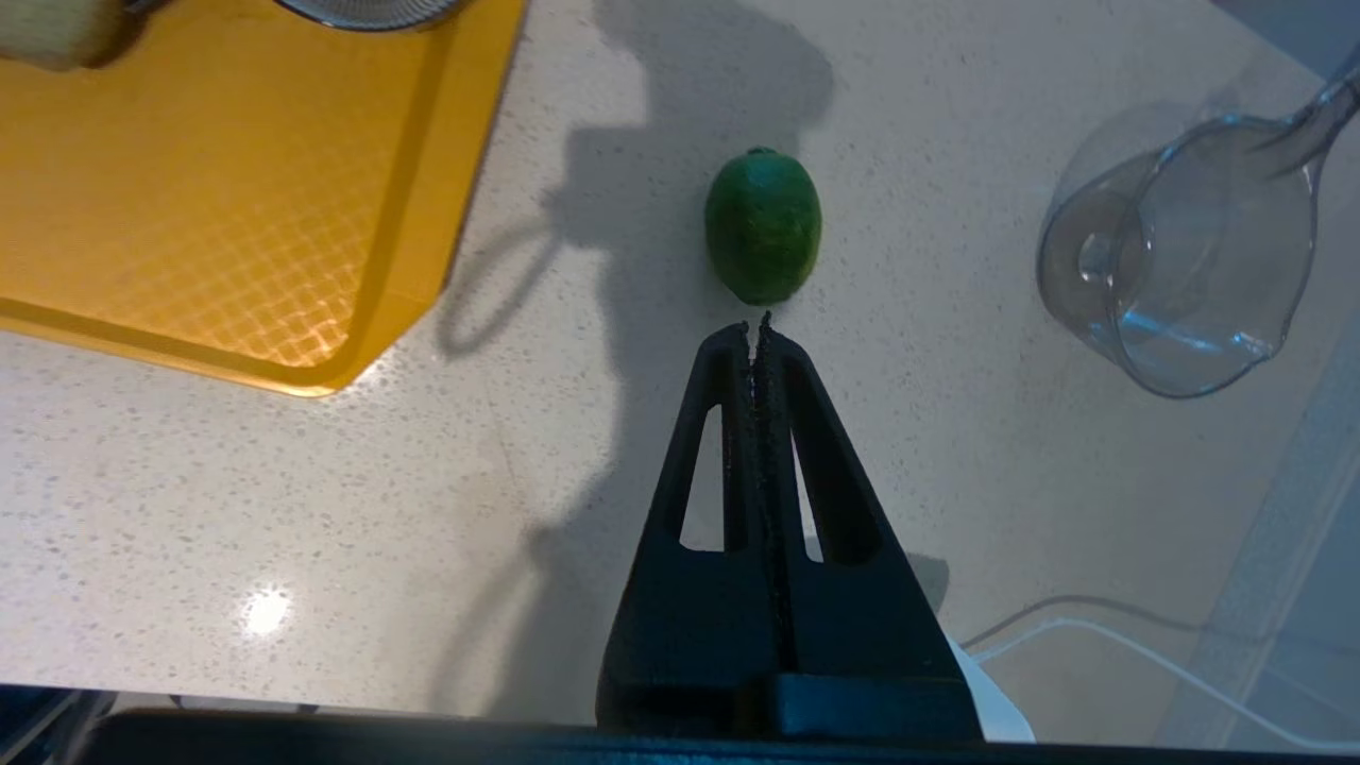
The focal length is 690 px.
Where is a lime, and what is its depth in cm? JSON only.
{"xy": [764, 225], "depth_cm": 35.4}
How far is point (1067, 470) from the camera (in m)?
0.546
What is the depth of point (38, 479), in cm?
33.3
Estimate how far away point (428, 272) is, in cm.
33.8
